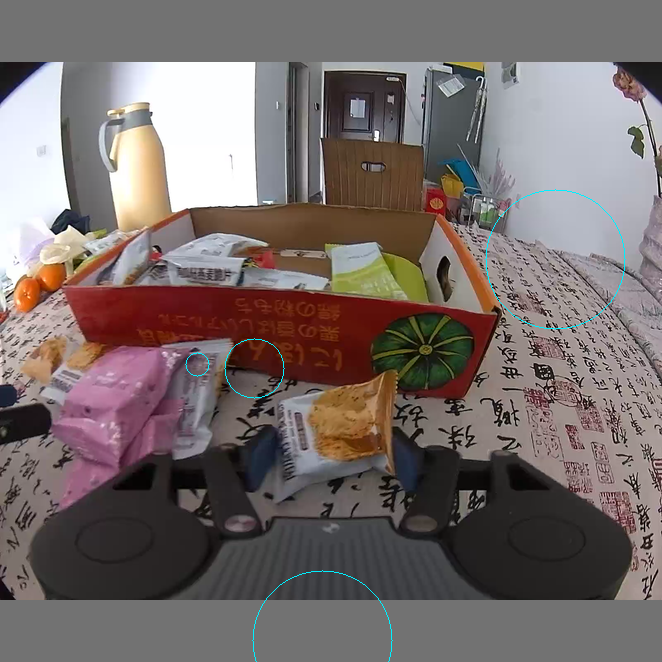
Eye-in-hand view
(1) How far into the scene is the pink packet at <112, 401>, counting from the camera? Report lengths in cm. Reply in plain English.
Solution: The camera sees the pink packet at <112, 401> at a depth of 12.9 cm.
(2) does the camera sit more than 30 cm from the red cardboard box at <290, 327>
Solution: no
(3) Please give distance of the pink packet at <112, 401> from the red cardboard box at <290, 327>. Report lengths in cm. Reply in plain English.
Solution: The 3D distance between the pink packet at <112, 401> and the red cardboard box at <290, 327> comes to 10.8 cm.
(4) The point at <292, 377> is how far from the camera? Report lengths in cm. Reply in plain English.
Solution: The distance from the camera to the point at <292, 377> is 20.2 cm.
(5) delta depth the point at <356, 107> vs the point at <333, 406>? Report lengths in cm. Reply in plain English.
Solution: The depth of the point at <356, 107> exceeds that of the point at <333, 406> by 318.8 cm.
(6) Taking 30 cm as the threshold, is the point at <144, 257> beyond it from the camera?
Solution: no
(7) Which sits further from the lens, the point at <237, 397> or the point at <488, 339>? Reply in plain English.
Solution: Of the point at <488, 339> and the point at <237, 397>, the camera is farther from the point at <237, 397>.
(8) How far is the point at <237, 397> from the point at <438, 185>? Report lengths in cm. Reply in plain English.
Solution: The direct distance between the point at <237, 397> and the point at <438, 185> works out to 264.1 cm.
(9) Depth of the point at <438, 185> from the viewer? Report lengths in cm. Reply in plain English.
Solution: The distance between the lens and the point at <438, 185> is 215.9 cm.
